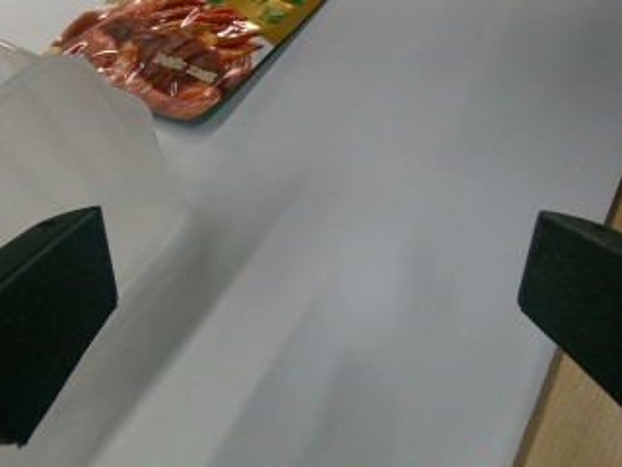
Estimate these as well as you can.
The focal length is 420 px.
- which is deeper the red bag seen at column 168, row 53 or the surface at column 473, row 228
- the red bag seen at column 168, row 53
- which is deeper the surface at column 253, row 327 or the surface at column 8, row 121
- the surface at column 253, row 327
- which is deeper the surface at column 446, row 343 or the surface at column 253, row 253
- the surface at column 253, row 253
- I want to know how far the red bag seen at column 168, row 53 is from the surface at column 8, row 121. Round it.
- roughly 16 cm
- What's the depth to the surface at column 473, row 395? Round it.
- roughly 13 cm
- How far is the surface at column 117, row 372 from where the picture was taken? Round it.
- roughly 15 cm
